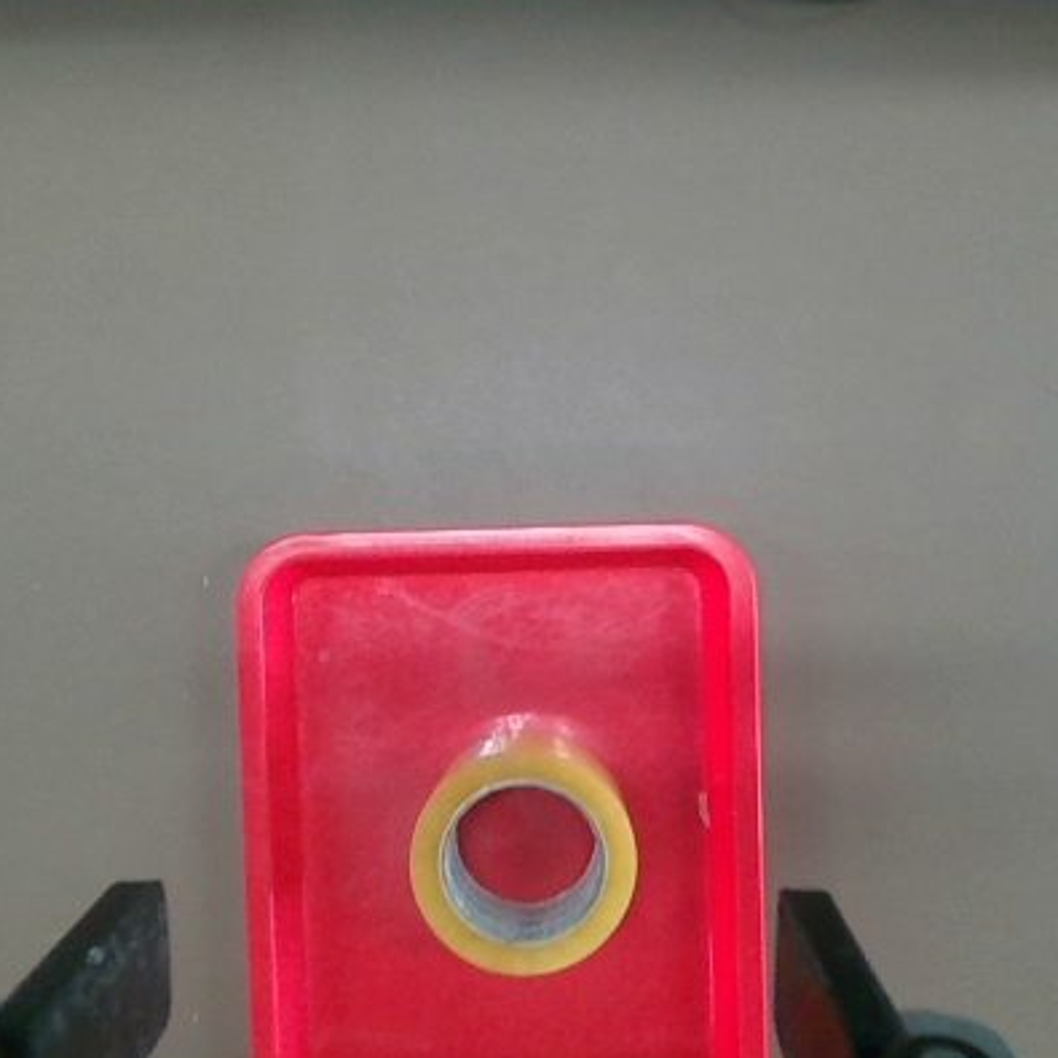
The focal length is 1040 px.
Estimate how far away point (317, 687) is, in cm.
55.8
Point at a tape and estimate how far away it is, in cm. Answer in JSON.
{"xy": [510, 936], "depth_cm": 51.4}
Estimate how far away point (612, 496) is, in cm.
55.7
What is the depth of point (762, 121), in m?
0.56
